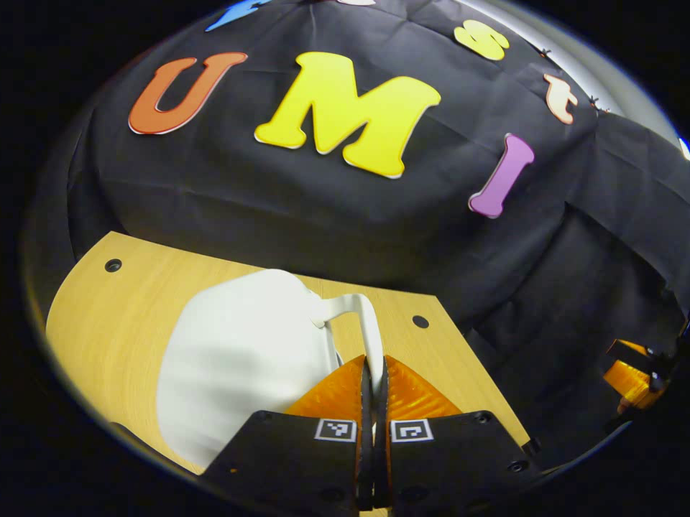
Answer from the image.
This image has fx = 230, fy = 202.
Operator: From this vantage point, how far off is pixel (253, 183)? Round it.
Robot: Its depth is about 44 centimetres.
Operator: I'd like to know which is nearer the camera: pixel (516, 252) or pixel (387, 408).
Robot: That would be pixel (387, 408).
Operator: So how far away from us is pixel (391, 129) in this picture? Round it.
Robot: Approximately 41 centimetres.
Operator: how far away is pixel (438, 219) from the camera in this shot
Round it.
Robot: Maybe 56 centimetres.
Operator: closer one? pixel (545, 380) / pixel (510, 134)
Robot: Pixel (510, 134) is closest.
